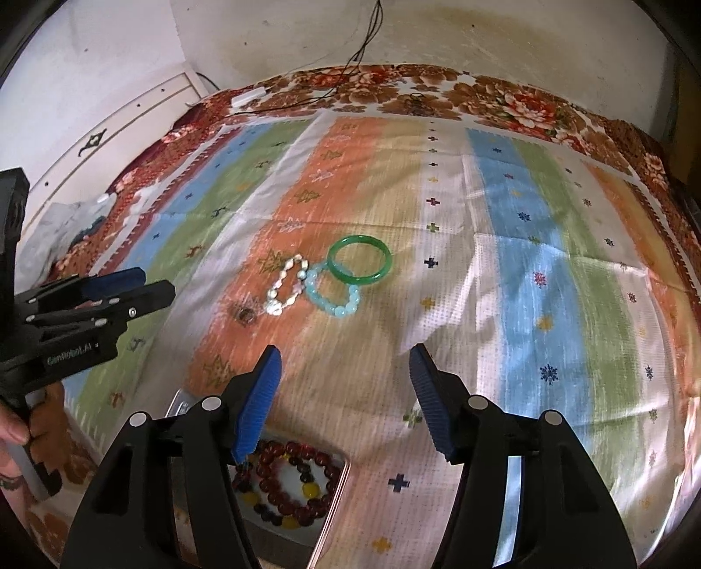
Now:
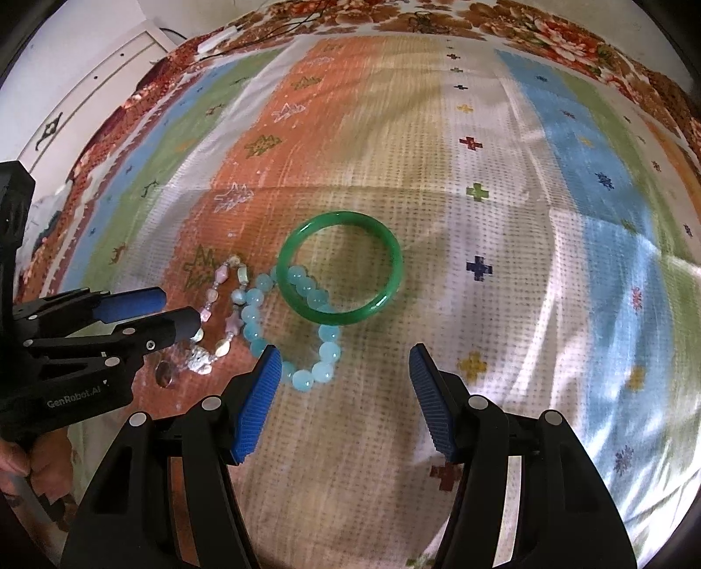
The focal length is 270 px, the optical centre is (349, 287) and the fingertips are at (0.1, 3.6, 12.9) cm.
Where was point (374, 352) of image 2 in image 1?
[377, 298]
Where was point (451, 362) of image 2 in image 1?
[417, 301]
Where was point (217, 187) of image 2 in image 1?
[278, 218]
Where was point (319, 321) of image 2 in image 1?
[350, 283]
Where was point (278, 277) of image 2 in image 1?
[327, 264]
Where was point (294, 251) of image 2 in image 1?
[334, 253]
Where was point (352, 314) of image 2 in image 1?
[366, 279]
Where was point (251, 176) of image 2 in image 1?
[302, 214]
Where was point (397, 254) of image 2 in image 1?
[389, 256]
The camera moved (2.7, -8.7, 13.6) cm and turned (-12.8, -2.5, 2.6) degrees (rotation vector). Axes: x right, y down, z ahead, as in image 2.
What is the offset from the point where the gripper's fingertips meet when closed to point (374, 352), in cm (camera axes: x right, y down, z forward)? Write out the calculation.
Same point in image 1: (377, 298)
Lens distortion: small
Corrected for the turn = (377, 298) rotated by (12.8, 2.5, -2.6) degrees = (389, 235)
Parallax in y = 235 - 352 = -117 px
Pixels from centre = 235 - 287 = -52 px
Depth = (focal length * move down - pixels from centre * move ahead) / parallax = (270 * (-8.7) - (-52) * 13.6) / (-117) = (-2349 - (-707.2)) / (-117) = -1641.8 / (-117) = 14.0 cm
Right of the camera = (x - centre x) * depth / focal length = (374 - 349) * 14.0 / 270 = 1.3 cm
Down from the camera = (y - centre y) * depth / focal length = (352 - 287) * 14.0 / 270 = 3.4 cm
Offset = (right, down, depth) - fingertips = (1.3, 3.4, 14.0) - (0.1, 3.6, 12.9) = (1.2, -0.2, 1.1) cm
Is that point where the fingertips would close? maybe
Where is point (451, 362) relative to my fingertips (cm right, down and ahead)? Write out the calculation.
Same point in image 1: (417, 301)
Lens distortion: small
Corrected for the turn = (417, 301) rotated by (12.8, 2.5, -2.6) degrees = (430, 237)
Parallax in y = 237 - 362 = -125 px
Pixels from centre = 237 - 287 = -50 px
Depth = (focal length * move down - pixels from centre * move ahead) / parallax = (270 * (-8.7) - (-50) * 13.6) / (-125) = (-2349 - (-680)) / (-125) = -1669 / (-125) = 13.4 cm
Right of the camera: about 5.5 cm
Down from the camera: about 4.1 cm
Offset = (right, down, depth) - fingertips = (5.5, 4.1, 13.4) - (0.1, 3.6, 12.9) = (5.4, 0.5, 0.5) cm
Is that point where the fingertips would close? no
